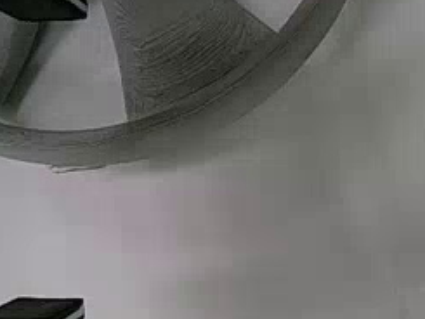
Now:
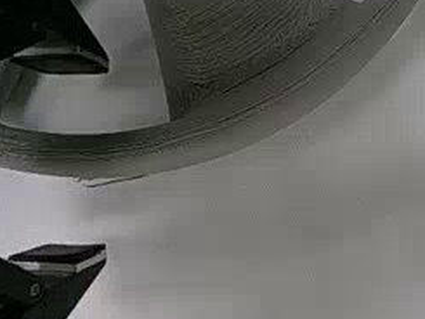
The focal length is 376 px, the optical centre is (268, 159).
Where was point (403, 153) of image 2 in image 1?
[318, 160]
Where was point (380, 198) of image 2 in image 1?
[296, 198]
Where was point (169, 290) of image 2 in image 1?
[118, 266]
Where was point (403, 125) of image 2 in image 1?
[319, 137]
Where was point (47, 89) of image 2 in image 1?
[32, 96]
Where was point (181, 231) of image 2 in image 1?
[131, 217]
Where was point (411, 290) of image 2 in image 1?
[319, 277]
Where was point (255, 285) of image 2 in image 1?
[188, 265]
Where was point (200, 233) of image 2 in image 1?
[146, 219]
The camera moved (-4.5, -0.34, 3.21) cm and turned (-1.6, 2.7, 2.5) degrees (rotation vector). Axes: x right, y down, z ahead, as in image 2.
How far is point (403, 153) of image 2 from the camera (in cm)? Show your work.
Same point in image 1: (318, 160)
Lens distortion: small
Corrected for the turn = (318, 160) rotated by (1.6, -2.7, -2.5) degrees = (300, 148)
Disparity in x = 300 - 403 = -103 px
Pixels from centre = 300 - 268 = 32 px
Depth = (focal length * move right - pixels from centre * move ahead) / disparity = (376 * (-4.5) - 32 * 3.21) / (-103) = (-1692 - 102.72) / (-103) = -1794.72 / (-103) = 17.4 cm
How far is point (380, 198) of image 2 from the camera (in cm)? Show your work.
Same point in image 1: (296, 198)
Lens distortion: small
Corrected for the turn = (296, 198) rotated by (1.6, -2.7, -2.5) degrees = (280, 186)
Disparity in x = 280 - 380 = -100 px
Pixels from centre = 280 - 268 = 12 px
Depth = (focal length * move right - pixels from centre * move ahead) / disparity = (376 * (-4.5) - 12 * 3.21) / (-100) = (-1692 - 38.52) / (-100) = -1730.52 / (-100) = 17.3 cm
